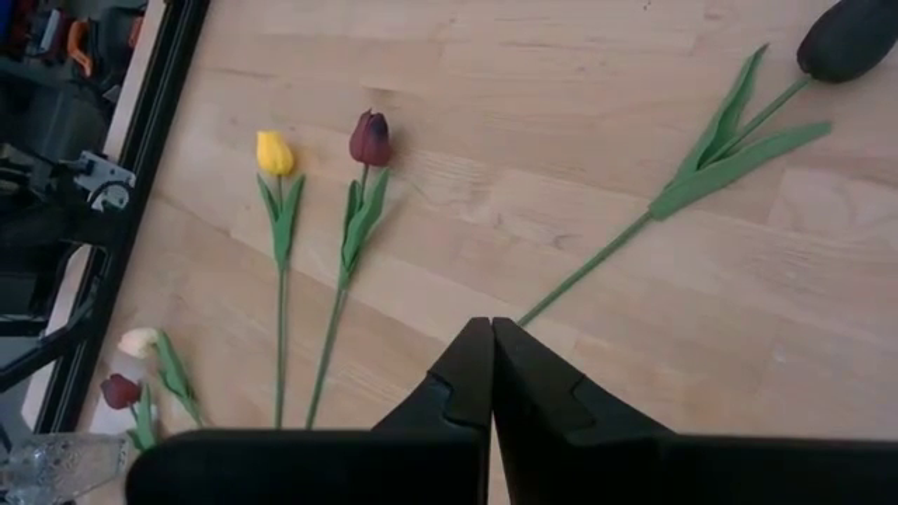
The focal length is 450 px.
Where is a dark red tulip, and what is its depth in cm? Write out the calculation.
Position in the image: (369, 140)
Opposite edges: (370, 111), (370, 164)
Size in pixels = 164 - 111 = 53 px
True size ≈ 4.4 cm
Distance from the camera = focal length * true size / size in pixels = 450 * 4.4 / 53 = 37.4 cm
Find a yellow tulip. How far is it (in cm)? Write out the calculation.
Position in the image: (272, 149)
Opposite edges: (275, 132), (275, 174)
Size in pixels = 174 - 132 = 42 px
True size ≈ 4.2 cm
Distance from the camera = focal length * true size / size in pixels = 450 * 4.2 / 42 = 45.0 cm
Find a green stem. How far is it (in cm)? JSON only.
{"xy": [643, 219], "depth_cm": 28.7}
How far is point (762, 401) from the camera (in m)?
0.244
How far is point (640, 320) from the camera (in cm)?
28.2
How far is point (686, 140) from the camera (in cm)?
28.2
